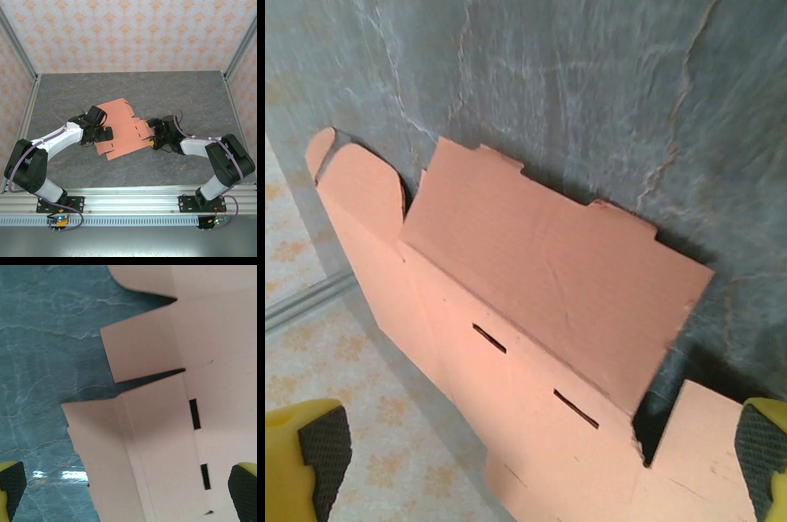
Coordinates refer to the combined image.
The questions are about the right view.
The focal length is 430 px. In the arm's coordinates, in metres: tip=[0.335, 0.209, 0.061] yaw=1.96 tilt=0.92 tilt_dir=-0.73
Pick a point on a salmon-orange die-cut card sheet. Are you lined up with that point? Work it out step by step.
Salmon-orange die-cut card sheet: at (536, 325)
Where the gripper would land, going straight down: (616, 355)
Offset right in the image ≈ -0.024 m
Offset up in the image ≈ -0.009 m, ignoring height (the point only appears above the landing spot because of the viewpoint)
Image right, in the arm's axes = (cos(yaw), sin(yaw)) = (cos(1.96), sin(1.96)) = (-0.379, 0.925)
Image up, in the arm's axes = (-sin(yaw), cos(yaw)) = (-0.925, -0.379)
Move = offset right × image right + offset up × image up = -0.024 × (-0.379, 0.925) + (-0.009) × (-0.925, -0.379) = (0.017, -0.019) m
Target = tip + move = (0.335, 0.209) + (0.017, -0.019) = (0.352, 0.190) m
Length of the move = √(0.017² + (-0.019)²) = 0.025 m
Lined up (within 0.02 m)? 0.025 ≥ 0.02, so no
